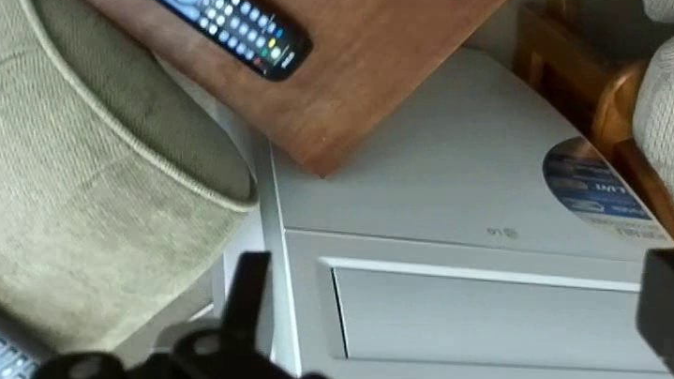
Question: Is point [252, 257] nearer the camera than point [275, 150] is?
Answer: Yes.

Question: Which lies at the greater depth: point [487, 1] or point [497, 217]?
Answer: point [497, 217]

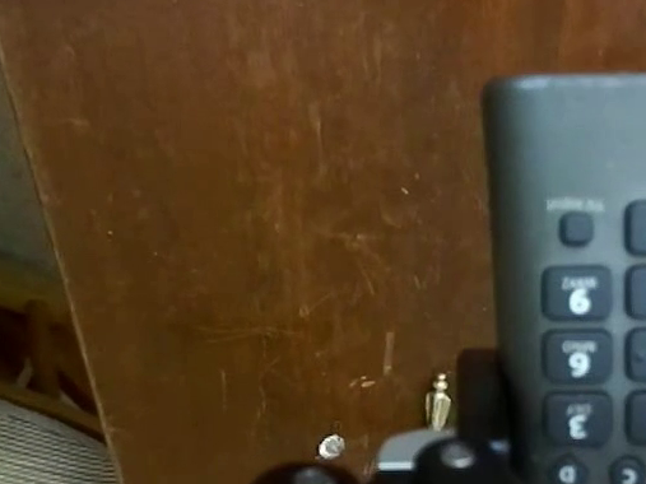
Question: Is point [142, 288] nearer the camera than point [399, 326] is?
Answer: Yes.

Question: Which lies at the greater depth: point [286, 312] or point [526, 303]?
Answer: point [286, 312]

